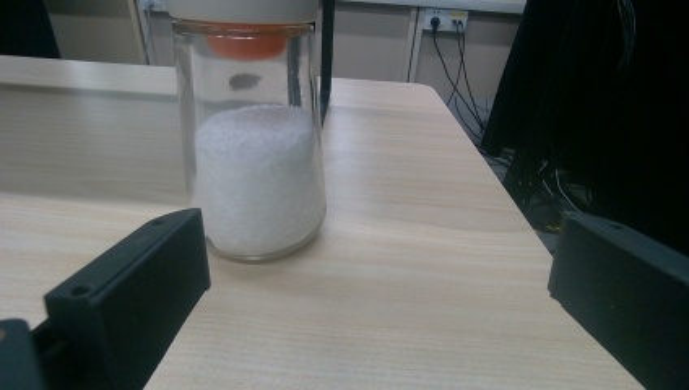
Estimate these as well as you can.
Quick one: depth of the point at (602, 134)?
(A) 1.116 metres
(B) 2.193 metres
A
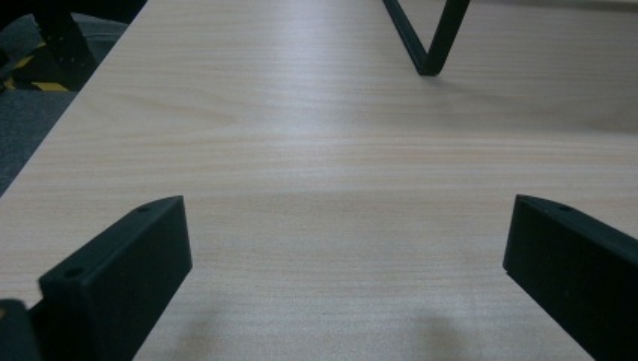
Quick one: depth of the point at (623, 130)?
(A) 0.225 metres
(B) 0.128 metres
A
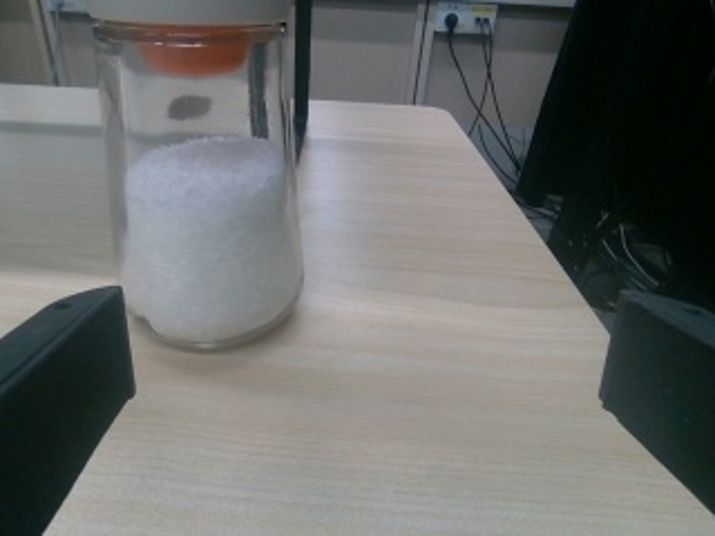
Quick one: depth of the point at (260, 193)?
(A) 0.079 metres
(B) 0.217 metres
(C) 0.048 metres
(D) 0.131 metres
D
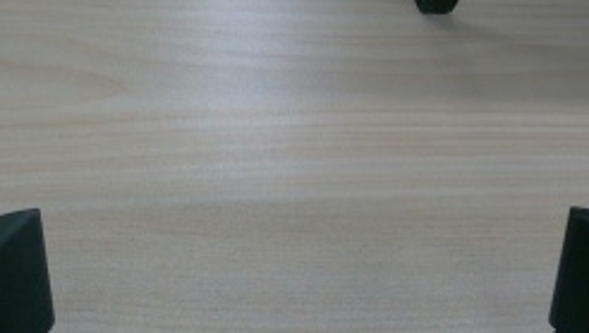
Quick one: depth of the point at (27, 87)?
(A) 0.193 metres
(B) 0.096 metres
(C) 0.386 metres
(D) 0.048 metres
A
